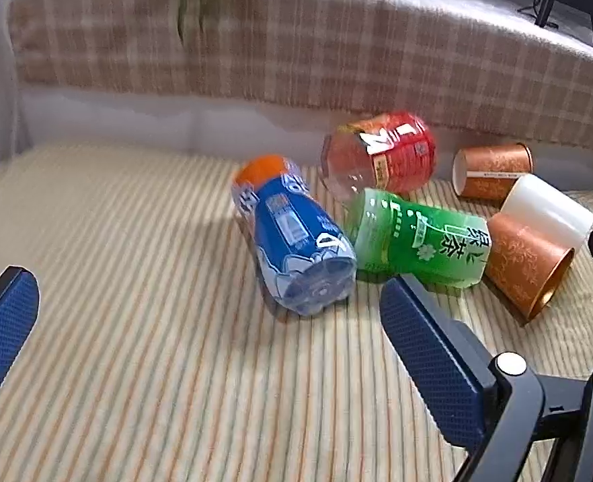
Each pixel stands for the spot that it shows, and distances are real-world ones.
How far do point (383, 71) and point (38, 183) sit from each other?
374 millimetres

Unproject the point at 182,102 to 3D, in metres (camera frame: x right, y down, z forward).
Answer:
(-0.121, -0.148, 0.415)

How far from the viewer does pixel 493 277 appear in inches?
13.32

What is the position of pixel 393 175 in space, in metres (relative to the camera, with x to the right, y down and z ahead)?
(0.089, -0.056, 0.368)

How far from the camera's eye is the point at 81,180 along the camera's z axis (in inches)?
14.53

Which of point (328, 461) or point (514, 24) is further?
point (514, 24)

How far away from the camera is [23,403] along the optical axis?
0.204 metres

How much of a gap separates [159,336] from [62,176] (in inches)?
8.66

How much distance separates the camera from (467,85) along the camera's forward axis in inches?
16.07

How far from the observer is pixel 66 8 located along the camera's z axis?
322mm

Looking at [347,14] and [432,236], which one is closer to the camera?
[432,236]

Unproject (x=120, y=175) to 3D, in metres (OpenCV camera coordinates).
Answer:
(-0.176, -0.063, 0.386)

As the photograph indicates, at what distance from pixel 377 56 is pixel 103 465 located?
415mm

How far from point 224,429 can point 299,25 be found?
348 millimetres

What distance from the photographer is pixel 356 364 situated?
281 millimetres

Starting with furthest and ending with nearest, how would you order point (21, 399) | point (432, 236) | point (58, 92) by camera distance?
1. point (58, 92)
2. point (432, 236)
3. point (21, 399)

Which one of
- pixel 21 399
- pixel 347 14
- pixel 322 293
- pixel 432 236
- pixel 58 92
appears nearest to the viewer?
pixel 21 399

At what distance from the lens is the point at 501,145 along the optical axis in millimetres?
428

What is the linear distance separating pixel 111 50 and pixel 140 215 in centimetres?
17.9

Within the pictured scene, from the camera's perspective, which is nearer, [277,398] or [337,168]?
[277,398]

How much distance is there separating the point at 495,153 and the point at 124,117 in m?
0.419

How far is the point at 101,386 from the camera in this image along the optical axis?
0.756ft

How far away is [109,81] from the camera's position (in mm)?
384
